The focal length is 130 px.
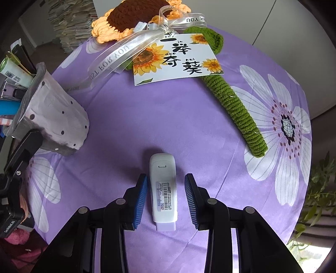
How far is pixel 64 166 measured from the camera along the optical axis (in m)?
0.127

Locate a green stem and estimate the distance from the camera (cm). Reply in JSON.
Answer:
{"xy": [235, 105], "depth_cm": 12.9}

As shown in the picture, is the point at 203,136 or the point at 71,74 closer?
the point at 203,136

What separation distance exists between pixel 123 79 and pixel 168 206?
167mm

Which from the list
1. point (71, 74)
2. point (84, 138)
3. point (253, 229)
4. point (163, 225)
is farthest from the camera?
point (71, 74)

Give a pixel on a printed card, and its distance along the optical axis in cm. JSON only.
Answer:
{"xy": [178, 61], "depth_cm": 13.5}

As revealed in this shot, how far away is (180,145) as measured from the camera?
138mm

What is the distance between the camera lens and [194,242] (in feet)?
0.365

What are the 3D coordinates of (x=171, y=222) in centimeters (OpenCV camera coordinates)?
(0.4, 7.6, 10.9)

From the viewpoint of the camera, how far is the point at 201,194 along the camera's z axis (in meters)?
0.087

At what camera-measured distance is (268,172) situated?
132mm

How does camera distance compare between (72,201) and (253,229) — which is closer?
(253,229)

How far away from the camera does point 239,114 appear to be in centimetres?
12.8

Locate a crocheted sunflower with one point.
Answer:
(134, 18)

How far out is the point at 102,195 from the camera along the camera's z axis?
122 millimetres

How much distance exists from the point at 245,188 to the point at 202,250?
89mm

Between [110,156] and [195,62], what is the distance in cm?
15.0

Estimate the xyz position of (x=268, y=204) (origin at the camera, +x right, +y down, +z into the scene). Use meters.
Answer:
(0.139, 0.084, 0.121)

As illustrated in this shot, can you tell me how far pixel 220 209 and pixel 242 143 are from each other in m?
0.103

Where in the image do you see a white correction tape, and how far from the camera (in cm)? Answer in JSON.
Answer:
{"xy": [164, 191], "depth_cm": 11.2}

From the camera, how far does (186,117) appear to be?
14.6 cm
